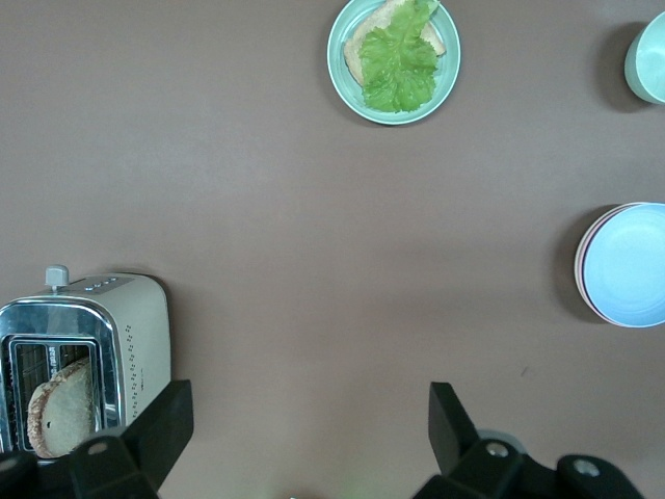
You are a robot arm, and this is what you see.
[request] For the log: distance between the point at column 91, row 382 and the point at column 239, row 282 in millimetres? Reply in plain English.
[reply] In the real scene, the point at column 91, row 382 and the point at column 239, row 282 are separated by 244 mm, point to point.
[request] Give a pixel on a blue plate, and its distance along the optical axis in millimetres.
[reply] column 629, row 265, 657 mm
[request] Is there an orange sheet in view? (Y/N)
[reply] N
